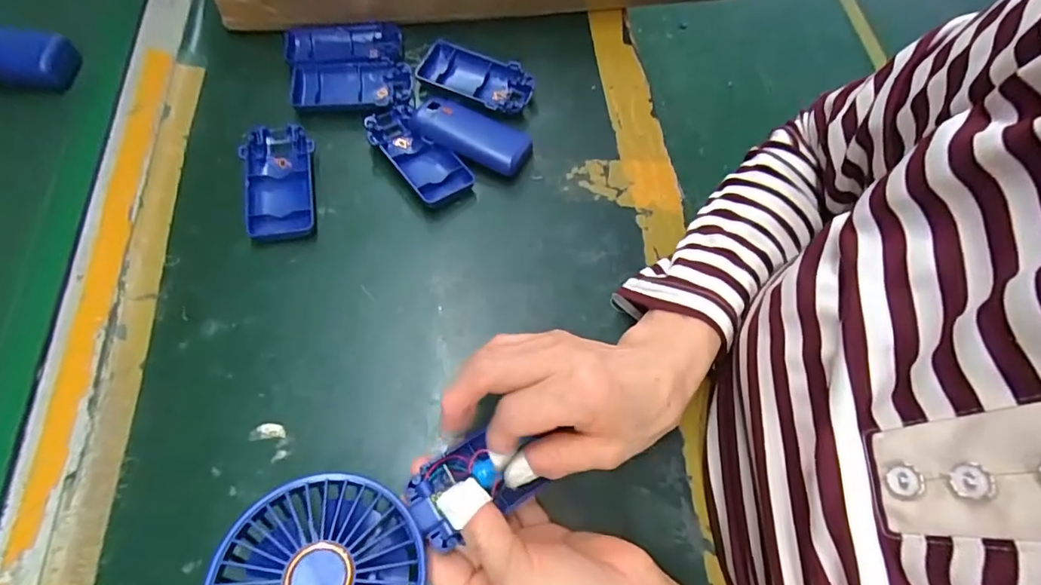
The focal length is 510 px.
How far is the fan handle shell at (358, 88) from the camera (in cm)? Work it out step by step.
Edge pixels: (290, 87), (412, 84)
Actual size ≈ 9.9 cm
Size in the image = √((412 − 290)² + (87 − 84)²) = 122 px
Distance = focal length × actual size ÷ size in the image = 510 × 9.9 ÷ 122 = 41.4 cm
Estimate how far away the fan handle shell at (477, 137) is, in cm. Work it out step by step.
Edge pixels: (417, 107), (526, 161)
Actual size ≈ 9.5 cm
Size in the image = √((526 − 417)² + (161 − 107)²) = 122 px
Distance = focal length × actual size ÷ size in the image = 510 × 9.5 ÷ 122 = 39.7 cm
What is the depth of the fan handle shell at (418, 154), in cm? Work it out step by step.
Edge pixels: (380, 113), (457, 198)
Actual size ≈ 8.8 cm
Size in the image = √((457 − 380)² + (198 − 113)²) = 115 px
Distance = focal length × actual size ÷ size in the image = 510 × 8.8 ÷ 115 = 39.0 cm
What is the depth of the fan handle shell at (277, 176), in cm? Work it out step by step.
Edge pixels: (266, 127), (274, 241)
Actual size ≈ 8.3 cm
Size in the image = √((274 − 266)² + (241 − 127)²) = 114 px
Distance = focal length × actual size ÷ size in the image = 510 × 8.3 ÷ 114 = 37.1 cm
